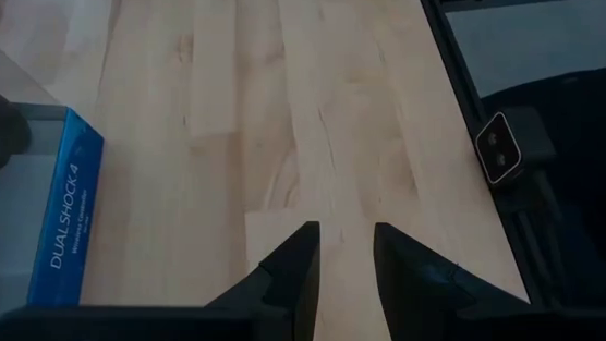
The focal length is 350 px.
**Question:** How far is point (323, 256) away from point (125, 108)? [cm] Number only.
**Answer:** 23.4

**Question:** closest to cam between point (125, 108) and point (504, 28)?
**Answer:** point (125, 108)

**Question:** Estimate how far from the lens point (213, 185) is. [cm] Number only.
**Answer:** 30.1

**Question:** Say the depth of point (79, 43). [cm] Number only.
**Answer:** 38.8

